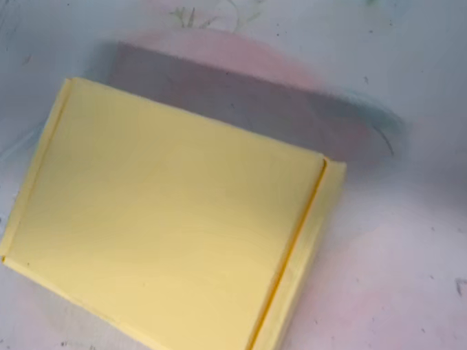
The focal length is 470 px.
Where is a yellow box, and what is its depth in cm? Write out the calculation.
Pixel: (170, 214)
Edge pixels: (124, 331), (208, 118)
Span in pixels = sqrt((208 - 124)**2 + (331 - 118)**2) = 229 px
Real span ~ 10.3 cm
Distance from the camera = focal length * real span / span in pixels = 470 * 10.3 / 229 = 21.1 cm
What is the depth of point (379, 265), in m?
0.225
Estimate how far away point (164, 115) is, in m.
0.231
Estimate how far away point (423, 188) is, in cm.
22.2
